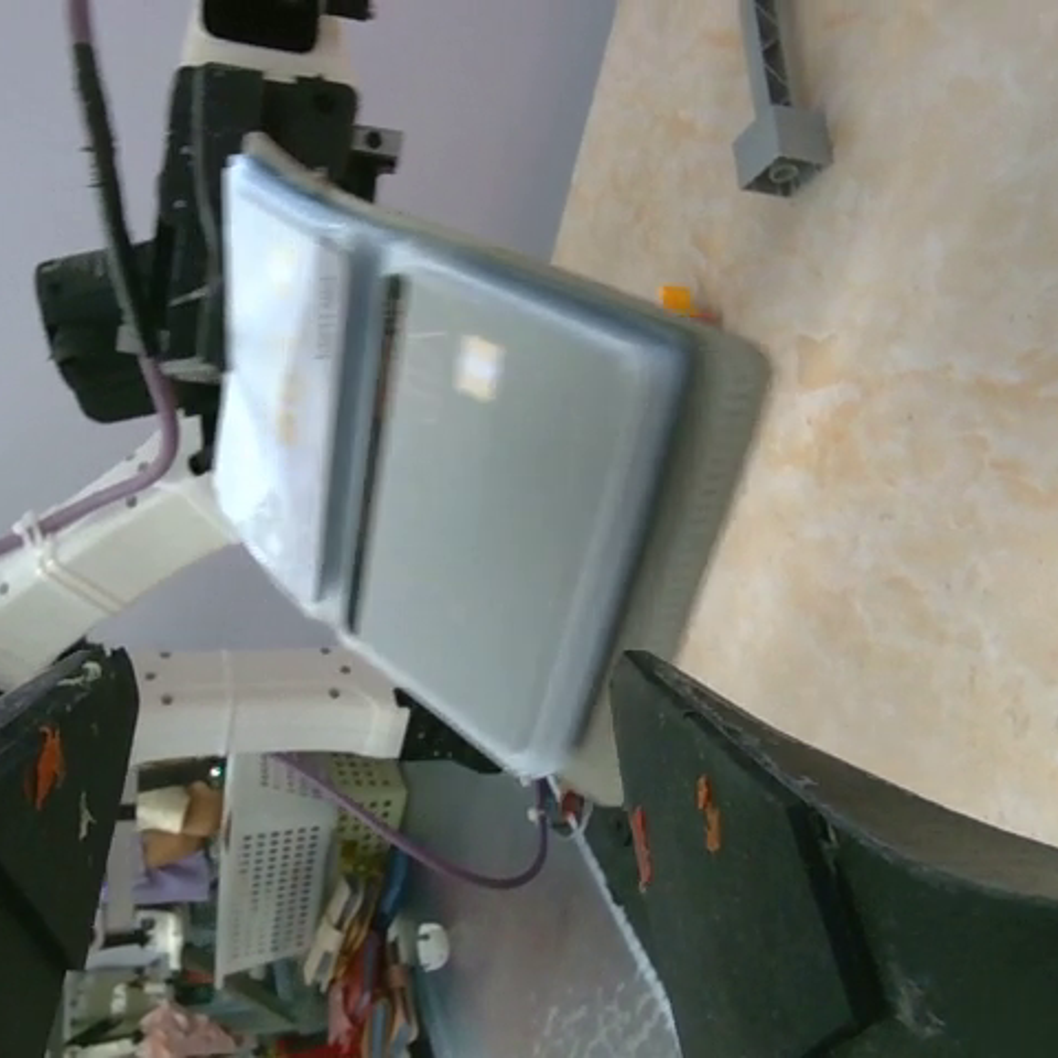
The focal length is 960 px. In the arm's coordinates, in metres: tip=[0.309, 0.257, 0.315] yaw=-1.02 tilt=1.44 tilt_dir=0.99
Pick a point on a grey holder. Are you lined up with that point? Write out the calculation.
Grey holder: pixel (783, 148)
Where the gripper would land, going straight down: right of the picture
Error right in the picture ≈ -0.177 m
Error up in the picture ≈ 0.278 m
Picture right, in the arm's axes = (cos(yaw), sin(yaw)) = (cos(-1.02), sin(-1.02)) = (0.523, -0.852)
Picture up, in the arm's axes = (-sin(yaw), cos(yaw)) = (0.852, 0.523)
Move = error right × picture right + error up × picture up = -0.177 × (0.523, -0.852) + 0.278 × (0.852, 0.523) = (0.144, 0.296) m
New position = tip + move = (0.309, 0.257) + (0.144, 0.296) = (0.453, 0.553) m
Distance to move = √(0.144² + 0.296²) = 0.329 m
Lined up (within 0.02 m)? 0.329 ≥ 0.02, so no
